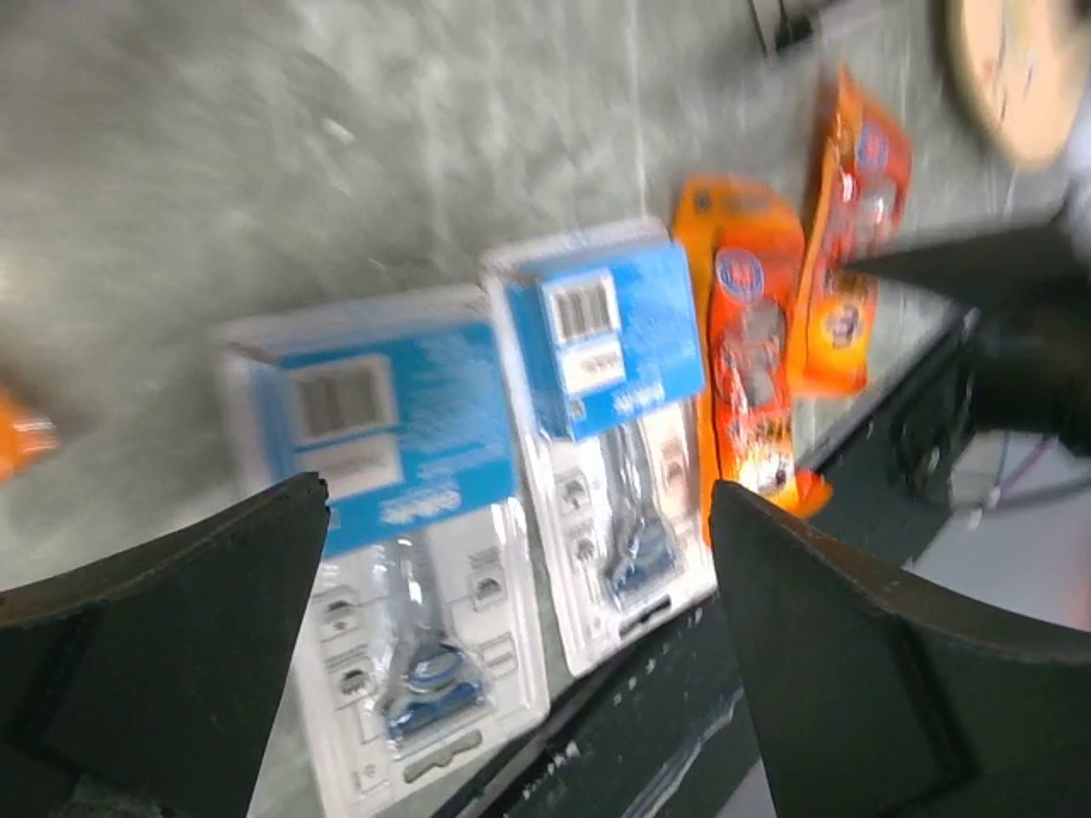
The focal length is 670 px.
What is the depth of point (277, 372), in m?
0.210
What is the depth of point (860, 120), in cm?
36.2
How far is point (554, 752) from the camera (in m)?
0.315
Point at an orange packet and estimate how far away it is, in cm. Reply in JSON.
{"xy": [865, 166], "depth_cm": 36.8}
